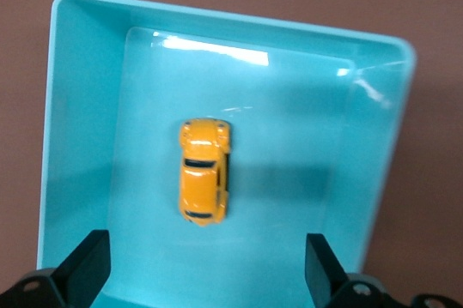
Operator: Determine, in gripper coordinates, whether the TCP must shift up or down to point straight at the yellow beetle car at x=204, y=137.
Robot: To aim directly at the yellow beetle car at x=204, y=137, the end effector must shift, in its own frame, up.
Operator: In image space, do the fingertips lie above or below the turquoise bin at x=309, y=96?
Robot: In the picture, the fingertips are below the turquoise bin at x=309, y=96.
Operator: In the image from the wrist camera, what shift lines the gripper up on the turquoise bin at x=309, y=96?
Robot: 86 mm to the right and 77 mm up should do it.
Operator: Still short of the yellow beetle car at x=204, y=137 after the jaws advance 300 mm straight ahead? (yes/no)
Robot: no
